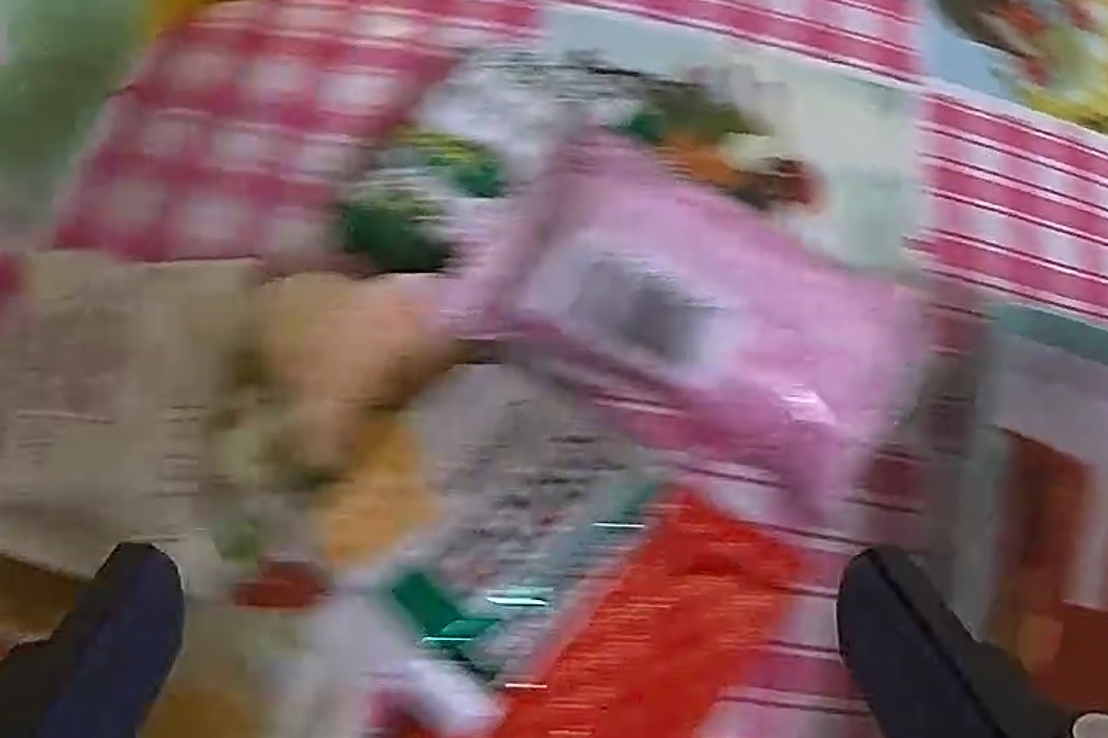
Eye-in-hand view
Edge to edge, the pink packet spans 0.047 meters.
